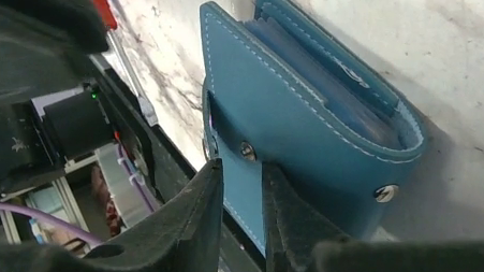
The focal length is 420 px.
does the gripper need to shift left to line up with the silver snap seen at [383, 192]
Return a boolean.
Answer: false
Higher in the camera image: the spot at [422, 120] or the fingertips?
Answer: The spot at [422, 120] is higher in the camera image.
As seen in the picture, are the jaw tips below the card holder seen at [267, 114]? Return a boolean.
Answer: True.
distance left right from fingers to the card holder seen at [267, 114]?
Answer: The left/right displacement of the card holder relative to the tool tip is 0.8 centimetres right.
